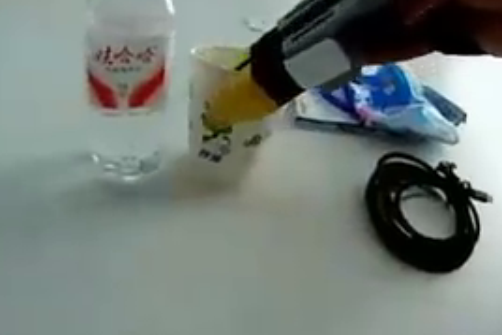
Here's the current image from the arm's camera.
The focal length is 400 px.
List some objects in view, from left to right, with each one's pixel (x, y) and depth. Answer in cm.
blue plastic packet: [386, 96]; 39.7 cm
coiled black cable: [396, 176]; 31.0 cm

